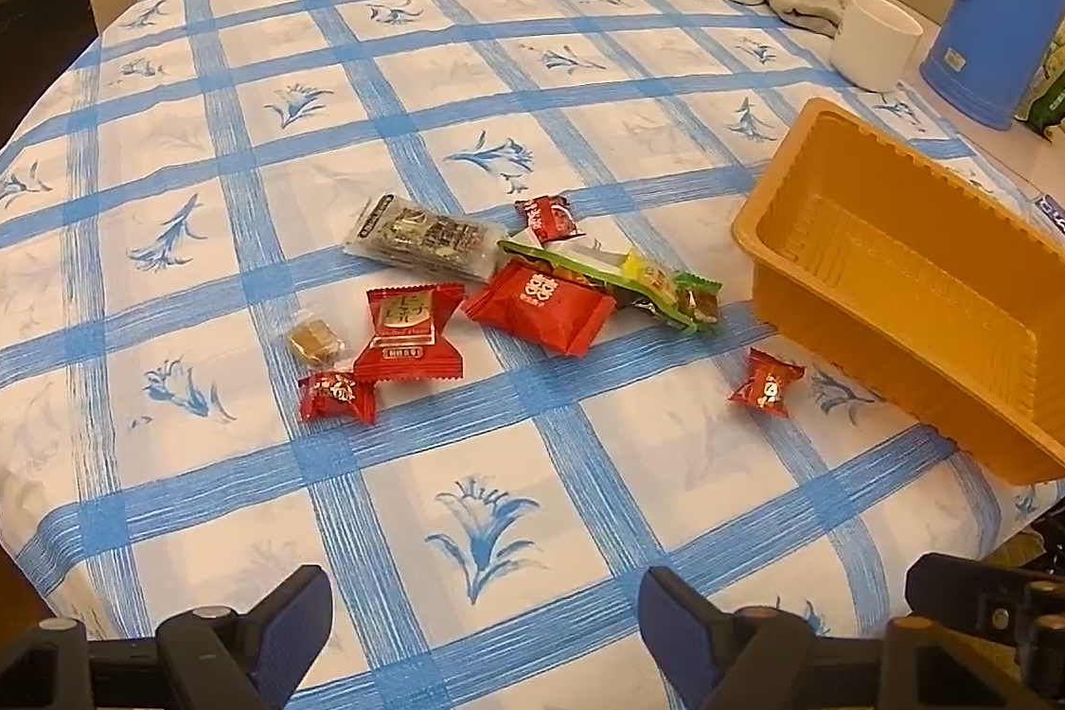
From this vantage point, how far off is the small red candy at [322, 391]? Answer in a sentence.
It's roughly 32.4 cm from the lens.
Would a 2 cm slot accommodate the red snack at [559, 313] widthwise? Reply YES or NO.
NO
Which is nearer in depth, the orange tray or the red snack at [559, 313]? Answer in a sentence.
The red snack is nearer the lens.
Longest visible extent of the red snack at [559, 313]? Tell me briefly.
Around 6.4 cm, longest side.
